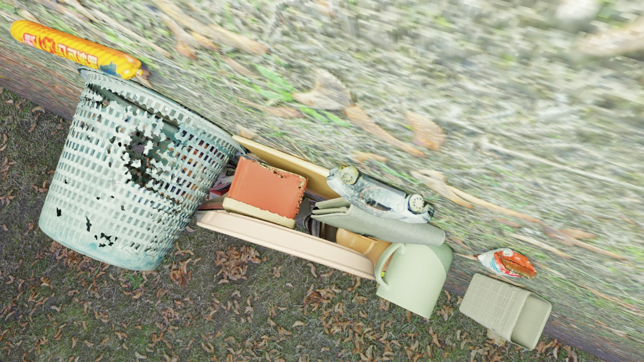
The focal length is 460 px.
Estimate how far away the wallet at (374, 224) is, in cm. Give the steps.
Opposite edges: (315, 205), (443, 243)
Real size ≈ 16.0 cm
Size in pixels = √((443 - 315)² + (243 - 205)²) = 134 px
Distance = focal length × real size / size in pixels = 460 × 16.0 / 134 = 54.9 cm
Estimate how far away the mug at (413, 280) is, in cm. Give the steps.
Opposite edges: (374, 268), (449, 268)
Real size ≈ 10.8 cm
Size in pixels = 449 - 374 = 75 px
Distance = focal length × real size / size in pixels = 460 × 10.8 / 75 = 66.2 cm
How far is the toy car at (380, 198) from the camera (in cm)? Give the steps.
Opposite edges: (327, 176), (430, 219)
Real size ≈ 10.5 cm
Size in pixels = √((430 - 327)² + (219 - 176)²) = 112 px
Distance = focal length × real size / size in pixels = 460 × 10.5 / 112 = 43.1 cm
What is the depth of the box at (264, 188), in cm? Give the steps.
Opposite edges: (230, 183), (299, 206)
Real size ≈ 9.3 cm
Size in pixels = √((299 - 230)² + (206 - 183)²) = 73 px
Distance = focal length × real size / size in pixels = 460 × 9.3 / 73 = 58.6 cm
